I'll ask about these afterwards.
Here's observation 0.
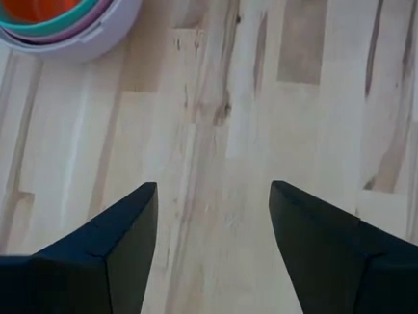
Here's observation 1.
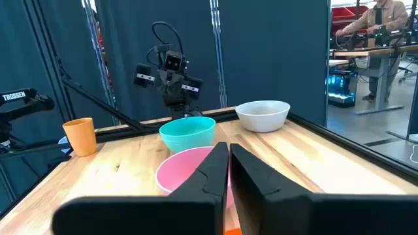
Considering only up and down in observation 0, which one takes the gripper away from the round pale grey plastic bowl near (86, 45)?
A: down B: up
A

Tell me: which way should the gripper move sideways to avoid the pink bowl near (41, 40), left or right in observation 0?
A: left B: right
B

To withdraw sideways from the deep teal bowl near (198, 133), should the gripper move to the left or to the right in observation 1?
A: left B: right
B

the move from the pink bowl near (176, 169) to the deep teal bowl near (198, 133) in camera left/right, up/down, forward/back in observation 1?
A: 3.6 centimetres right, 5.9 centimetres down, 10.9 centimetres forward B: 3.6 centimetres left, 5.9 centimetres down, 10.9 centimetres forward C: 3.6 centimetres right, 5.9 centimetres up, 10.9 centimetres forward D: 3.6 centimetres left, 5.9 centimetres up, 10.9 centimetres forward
C

